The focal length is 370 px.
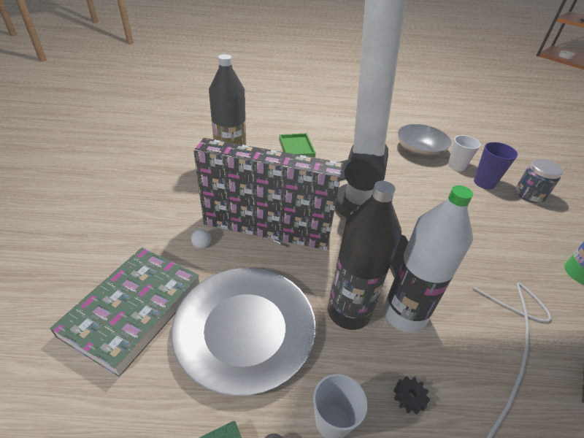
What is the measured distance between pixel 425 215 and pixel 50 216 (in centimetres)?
84.0

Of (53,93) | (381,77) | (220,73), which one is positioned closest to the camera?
(381,77)

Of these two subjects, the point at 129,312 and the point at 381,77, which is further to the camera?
the point at 381,77

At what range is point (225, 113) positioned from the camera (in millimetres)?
917

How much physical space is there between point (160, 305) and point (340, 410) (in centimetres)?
36.6

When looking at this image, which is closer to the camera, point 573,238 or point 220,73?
point 220,73

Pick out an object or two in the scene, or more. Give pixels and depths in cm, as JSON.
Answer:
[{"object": "box", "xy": [267, 192], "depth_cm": 78.8}, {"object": "cup", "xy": [462, 152], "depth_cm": 108.7}, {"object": "bottle", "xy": [228, 104], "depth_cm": 90.2}]

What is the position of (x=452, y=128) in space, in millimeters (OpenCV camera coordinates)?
(569, -320, 1332)

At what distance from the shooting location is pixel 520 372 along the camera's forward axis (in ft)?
2.191

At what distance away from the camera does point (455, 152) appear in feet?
3.627

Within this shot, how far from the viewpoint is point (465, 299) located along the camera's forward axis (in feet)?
2.575

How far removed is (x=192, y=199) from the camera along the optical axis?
38.03 inches

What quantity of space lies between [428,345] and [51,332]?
691 millimetres

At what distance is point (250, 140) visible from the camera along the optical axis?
3.914ft

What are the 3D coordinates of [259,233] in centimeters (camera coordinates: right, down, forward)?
(-7.6, 3.3, 87.6)

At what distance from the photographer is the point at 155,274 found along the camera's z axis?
0.745 m

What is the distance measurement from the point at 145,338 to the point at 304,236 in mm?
384

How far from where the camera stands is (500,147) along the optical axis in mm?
1057
